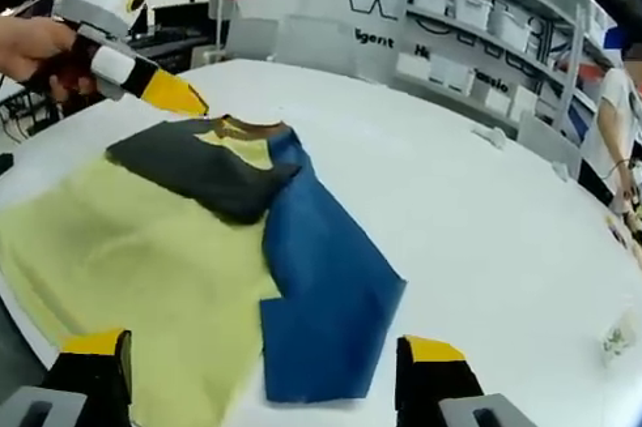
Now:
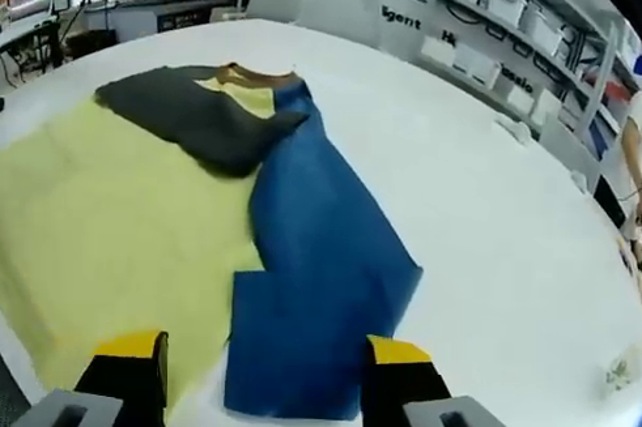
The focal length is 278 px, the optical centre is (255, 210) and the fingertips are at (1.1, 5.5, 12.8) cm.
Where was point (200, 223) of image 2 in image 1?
[225, 265]
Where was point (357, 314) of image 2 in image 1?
[358, 320]
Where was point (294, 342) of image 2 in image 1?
[313, 347]
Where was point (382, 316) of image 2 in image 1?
[376, 319]
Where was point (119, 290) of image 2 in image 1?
[167, 323]
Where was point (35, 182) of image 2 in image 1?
[63, 235]
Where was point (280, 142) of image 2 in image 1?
[280, 192]
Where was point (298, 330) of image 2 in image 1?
[315, 337]
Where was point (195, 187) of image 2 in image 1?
[214, 235]
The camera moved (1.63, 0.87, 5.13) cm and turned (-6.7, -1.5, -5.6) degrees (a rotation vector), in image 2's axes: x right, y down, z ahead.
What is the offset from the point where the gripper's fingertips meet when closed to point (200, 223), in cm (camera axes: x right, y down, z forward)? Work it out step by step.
Match in image 1: (225, 265)
Lens distortion: small
Without the rotation = (225, 265) rotated by (6.7, 1.5, 5.6) degrees = (229, 229)
Shift in x = 229 - 200 = 29 px
Pixels from centre = 229 - 255 = -26 px
Depth = (focal length × move right - pixels from centre × move ahead) / shift = (278 × 1.63 - (-26) × 5.13) / 29 = (453.14 - (-133.38)) / 29 = 586.52 / 29 = 20.2 cm
Right of the camera = (x - centre x) × depth / focal length = (200 - 255) × 20.2 / 278 = -4.0 cm
Down from the camera = (y - centre y) × depth / focal length = (223 - 210) × 20.2 / 278 = 0.9 cm
From the fingertips = (right, down, depth) - fingertips = (-4.0, 0.9, 20.2) - (1.1, 5.5, 12.8) = (-5.1, -4.6, 7.4) cm
Between the fingers? no
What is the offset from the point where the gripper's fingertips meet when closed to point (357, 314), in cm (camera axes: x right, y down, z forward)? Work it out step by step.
Match in image 1: (358, 320)
Lens distortion: too large to triangulate
Depth by eye ≈ 15.2 cm
Right of the camera ≈ 6.2 cm
Down from the camera ≈ 6.3 cm
From the fingertips = (right, down, depth) - fingertips = (6.2, 6.3, 15.2) - (1.1, 5.5, 12.8) = (5.1, 0.8, 2.4) cm
Between the fingers? no
